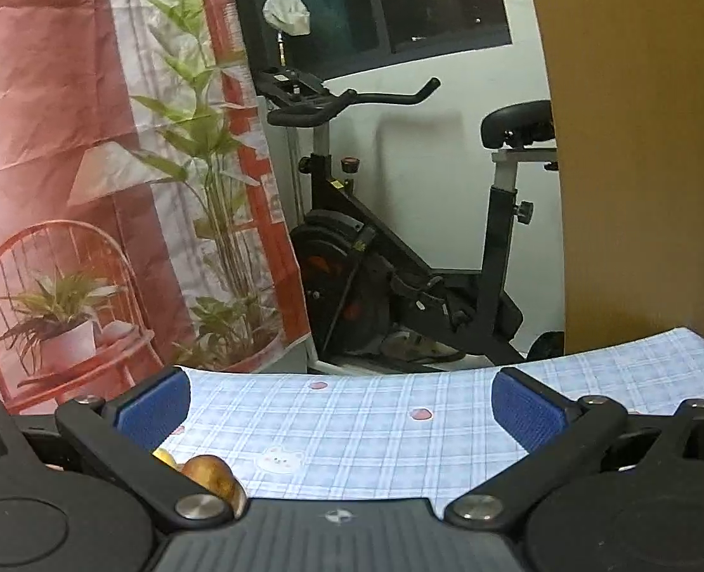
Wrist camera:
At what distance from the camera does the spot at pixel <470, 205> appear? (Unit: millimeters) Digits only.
1446
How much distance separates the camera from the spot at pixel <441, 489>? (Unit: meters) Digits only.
0.471
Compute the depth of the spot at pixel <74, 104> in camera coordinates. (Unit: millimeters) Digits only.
884
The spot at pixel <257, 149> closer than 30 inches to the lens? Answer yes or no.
No
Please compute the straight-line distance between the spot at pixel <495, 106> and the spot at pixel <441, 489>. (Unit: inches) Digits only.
44.2
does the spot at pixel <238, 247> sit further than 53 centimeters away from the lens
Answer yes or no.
Yes
